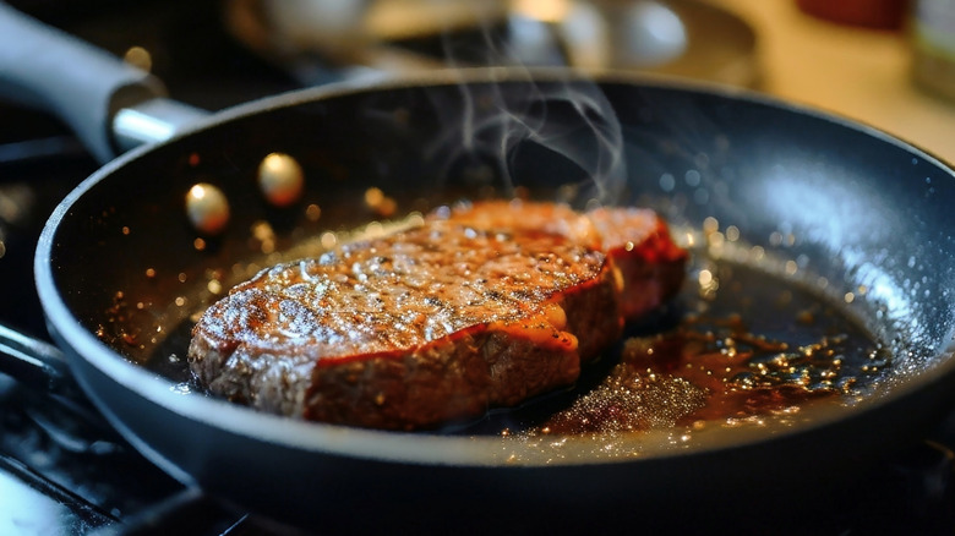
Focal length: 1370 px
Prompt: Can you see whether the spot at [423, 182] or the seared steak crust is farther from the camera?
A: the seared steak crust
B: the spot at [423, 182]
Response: B

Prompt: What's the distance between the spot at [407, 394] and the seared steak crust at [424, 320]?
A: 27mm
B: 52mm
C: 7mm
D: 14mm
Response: A

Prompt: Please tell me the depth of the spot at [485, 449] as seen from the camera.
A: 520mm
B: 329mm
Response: B

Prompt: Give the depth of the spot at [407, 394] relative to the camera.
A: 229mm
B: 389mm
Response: B

